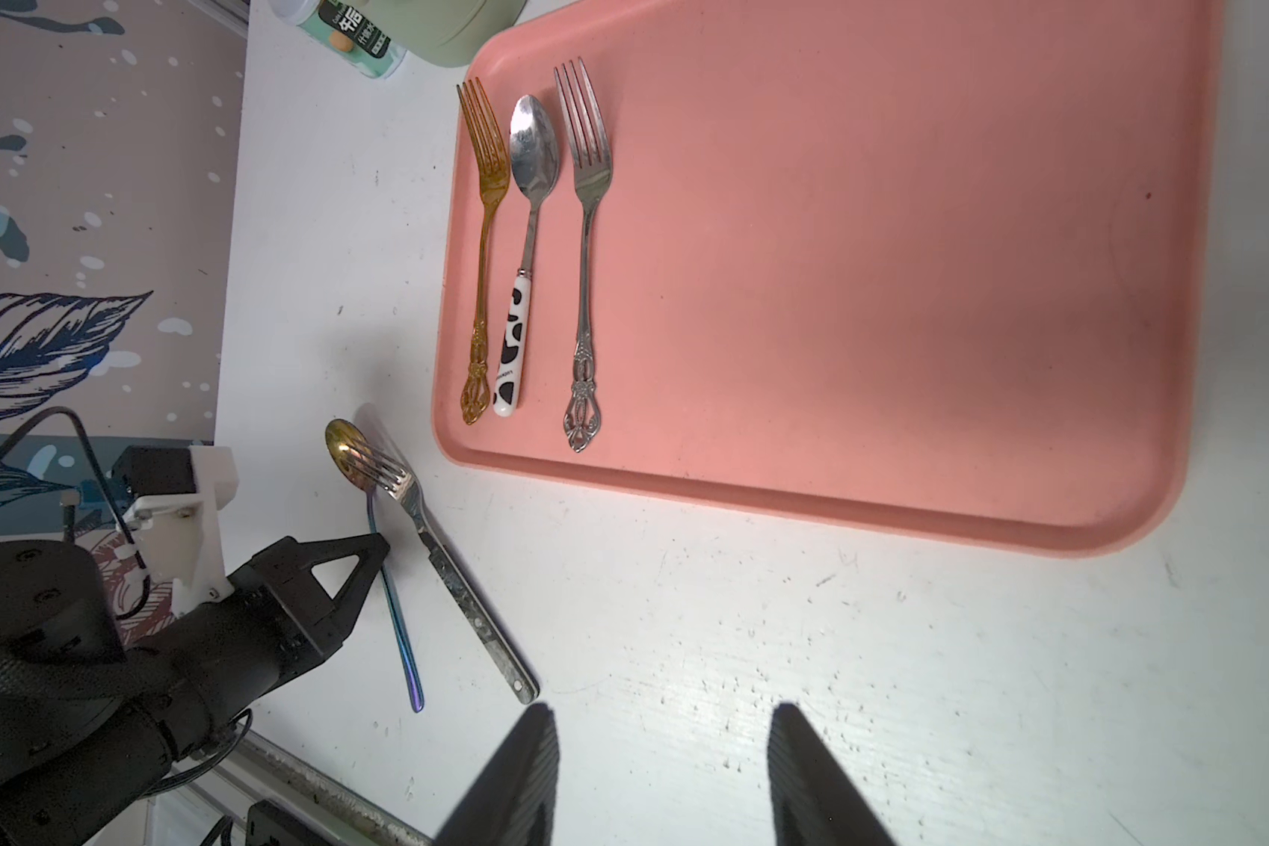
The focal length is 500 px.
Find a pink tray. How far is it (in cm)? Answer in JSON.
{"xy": [899, 232], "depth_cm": 22.8}
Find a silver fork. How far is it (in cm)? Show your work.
Position in the image: (580, 104)
Endpoints: (581, 60), (591, 440)
Apparent span = sqrt((591 - 581)**2 + (440 - 60)**2) = 380 px
Physical span ~ 21.5 cm
Distance from the camera = focal length * physical span / apparent span = 500 * 21.5 / 380 = 28.3 cm
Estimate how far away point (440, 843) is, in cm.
6.3
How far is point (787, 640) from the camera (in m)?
0.243
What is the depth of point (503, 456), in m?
0.330
